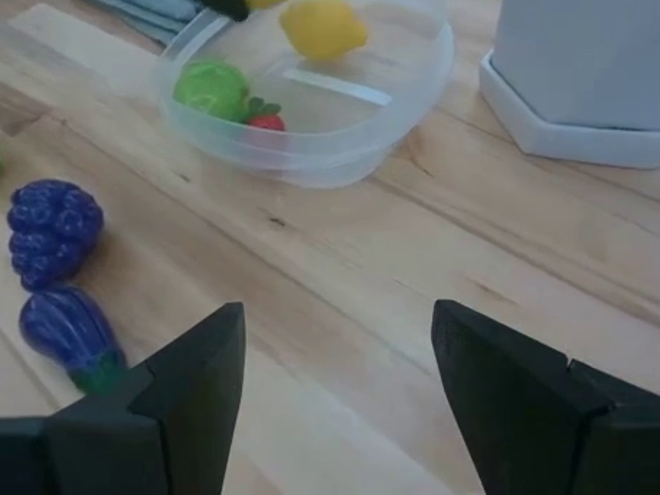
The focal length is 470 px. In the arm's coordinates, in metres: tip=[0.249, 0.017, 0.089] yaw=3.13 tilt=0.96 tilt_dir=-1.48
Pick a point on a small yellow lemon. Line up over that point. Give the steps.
Small yellow lemon: at (324, 28)
Where the gripper would land: (357, 427)
Gap right in the picture ≈ -0.003 m
Gap up in the picture ≈ 0.253 m
Picture right, in the arm's axes = (cos(yaw), sin(yaw)) = (cos(3.13), sin(3.13)) = (-1.000, 0.012)
Picture up, in the arm's axes = (-sin(yaw), cos(yaw)) = (-0.012, -1.000)
Move = gap right × picture right + gap up × picture up = -0.003 × (-1.000, 0.012) + 0.253 × (-0.012, -1.000) = (0.000, -0.253) m
New position = tip + move = (0.249, 0.017) + (0.000, -0.253) = (0.249, -0.236) m
Distance to move = √(0.000² + (-0.253)²) = 0.253 m
Lined up to begin with (within 0.02 m)? 0.253 ≥ 0.02, so no
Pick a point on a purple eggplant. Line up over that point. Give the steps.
Purple eggplant: at (65, 328)
Where the gripper would land: (357, 427)
Gap right in the picture ≈ -0.134 m
Gap up in the picture ≈ 0.042 m
Picture right, in the arm's axes = (cos(yaw), sin(yaw)) = (cos(3.13), sin(3.13)) = (-1.000, 0.012)
Picture up, in the arm's axes = (-sin(yaw), cos(yaw)) = (-0.012, -1.000)
Move = gap right × picture right + gap up × picture up = -0.134 × (-1.000, 0.012) + 0.042 × (-0.012, -1.000) = (0.133, -0.044) m
New position = tip + move = (0.249, 0.017) + (0.133, -0.044) = (0.382, -0.027) m
Distance to move = √(0.133² + (-0.044)²) = 0.140 m
Lined up to begin with (within 0.02 m)? 0.140 ≥ 0.02, so no
